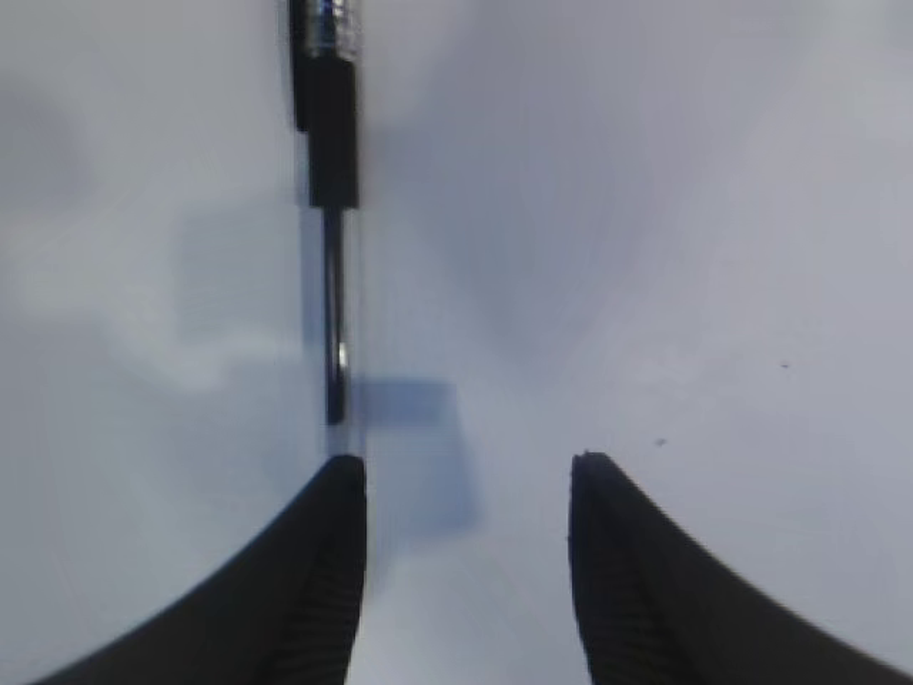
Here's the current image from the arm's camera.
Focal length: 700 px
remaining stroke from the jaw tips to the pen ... 5.7 cm
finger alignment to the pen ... left by 3.0 cm, up by 7.6 cm
